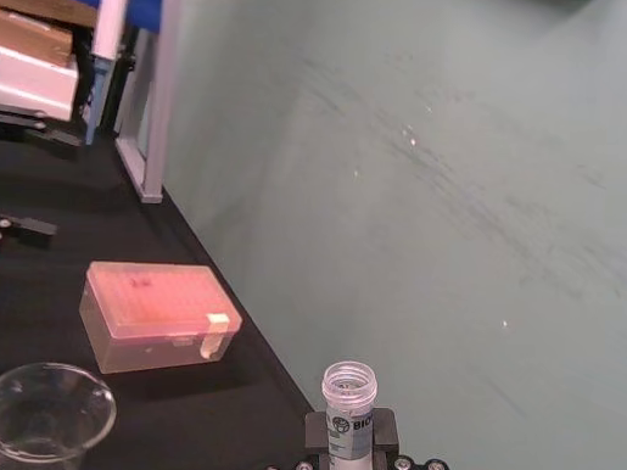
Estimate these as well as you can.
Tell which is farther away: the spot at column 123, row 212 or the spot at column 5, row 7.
The spot at column 5, row 7.
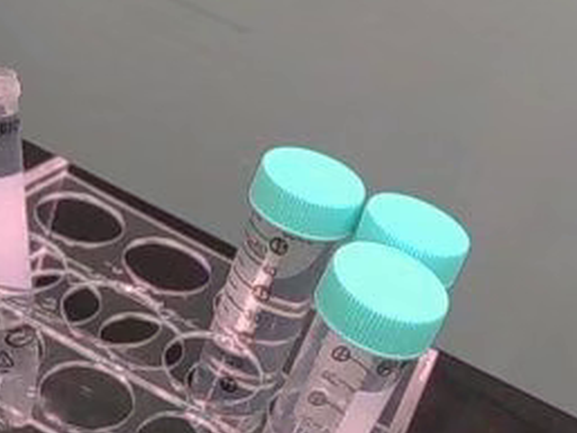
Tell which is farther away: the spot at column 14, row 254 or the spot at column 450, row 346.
The spot at column 450, row 346.
